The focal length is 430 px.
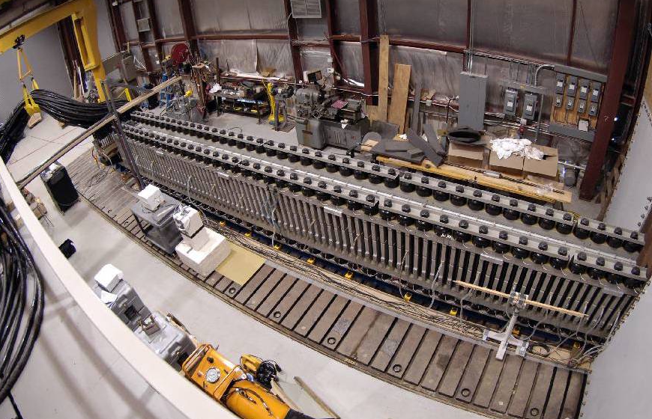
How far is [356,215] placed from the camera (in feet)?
17.1

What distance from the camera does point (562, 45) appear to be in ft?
23.5

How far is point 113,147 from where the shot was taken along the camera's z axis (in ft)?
28.9

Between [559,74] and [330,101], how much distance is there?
4.50 meters

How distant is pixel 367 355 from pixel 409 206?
5.67 ft

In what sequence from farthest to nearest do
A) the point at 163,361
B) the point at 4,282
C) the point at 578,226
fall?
the point at 578,226 → the point at 4,282 → the point at 163,361

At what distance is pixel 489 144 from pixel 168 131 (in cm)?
570

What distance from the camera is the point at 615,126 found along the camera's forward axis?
691 centimetres

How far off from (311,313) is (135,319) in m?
1.99

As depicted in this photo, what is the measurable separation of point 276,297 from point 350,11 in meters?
6.63

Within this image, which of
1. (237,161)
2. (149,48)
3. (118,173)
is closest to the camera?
(237,161)

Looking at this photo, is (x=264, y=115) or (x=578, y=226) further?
(x=264, y=115)

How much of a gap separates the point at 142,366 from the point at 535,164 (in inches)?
269

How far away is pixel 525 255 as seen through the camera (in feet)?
14.3

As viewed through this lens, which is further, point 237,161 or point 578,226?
point 237,161

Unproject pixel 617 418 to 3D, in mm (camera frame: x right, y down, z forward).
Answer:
(2098, 1509, 3065)

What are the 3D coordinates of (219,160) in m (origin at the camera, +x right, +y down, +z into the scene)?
(-1.57, -0.72, 6.37)

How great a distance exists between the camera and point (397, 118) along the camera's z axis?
31.0 ft

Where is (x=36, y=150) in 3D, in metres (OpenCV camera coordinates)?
(-7.22, -1.49, 10.87)

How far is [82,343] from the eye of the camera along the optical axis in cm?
263

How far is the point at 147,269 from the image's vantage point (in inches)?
253

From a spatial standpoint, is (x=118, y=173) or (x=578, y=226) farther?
(x=118, y=173)

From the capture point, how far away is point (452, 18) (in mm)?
8098
